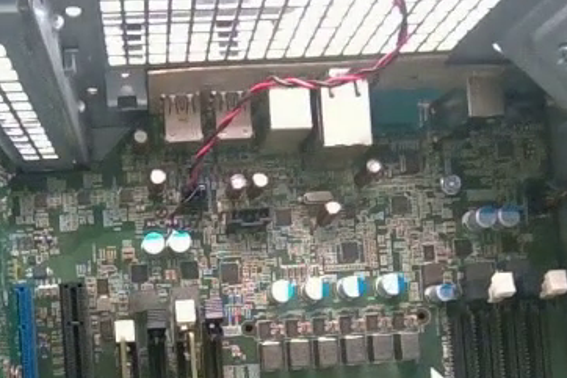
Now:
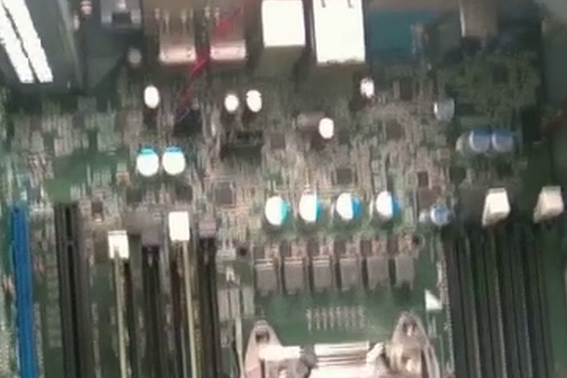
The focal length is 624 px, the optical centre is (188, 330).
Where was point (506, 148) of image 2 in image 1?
[512, 222]
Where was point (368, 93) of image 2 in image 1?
[375, 169]
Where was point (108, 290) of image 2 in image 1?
[114, 367]
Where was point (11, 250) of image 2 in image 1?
[17, 334]
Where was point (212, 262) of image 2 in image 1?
[218, 340]
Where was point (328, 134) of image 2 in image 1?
[334, 210]
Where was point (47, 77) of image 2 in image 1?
[52, 154]
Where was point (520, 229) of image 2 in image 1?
[526, 306]
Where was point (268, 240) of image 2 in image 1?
[274, 316]
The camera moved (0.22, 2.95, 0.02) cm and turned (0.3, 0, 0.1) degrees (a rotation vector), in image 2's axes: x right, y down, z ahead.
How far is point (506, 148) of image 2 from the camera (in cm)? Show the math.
In image 1: (512, 222)
Lens distortion: small
Without the rotation = (512, 222) rotated by (-0.3, 0, -0.1) degrees = (512, 225)
Parallax in y = 225 − 148 = 77 px
Pixels from centre = 225 − 330 = -105 px
Depth = (focal length × move down − pixels from centre × move ahead) / parallax = (624 × 2.95 − (-105) × 0.02) / 77 = (1840.8 − (-2.1)) / 77 = 1842.9 / 77 = 23.9 cm
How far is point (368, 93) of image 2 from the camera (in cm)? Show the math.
In image 1: (375, 169)
Lens distortion: small
Without the rotation = (375, 169) rotated by (-0.3, 0, -0.1) degrees = (374, 172)
Parallax in y = 172 − 93 = 79 px
Pixels from centre = 172 − 330 = -158 px
Depth = (focal length × move down − pixels from centre × move ahead) / parallax = (624 × 2.95 − (-158) × 0.02) / 79 = (1840.8 − (-3.16)) / 79 = 1843.96 / 79 = 23.3 cm
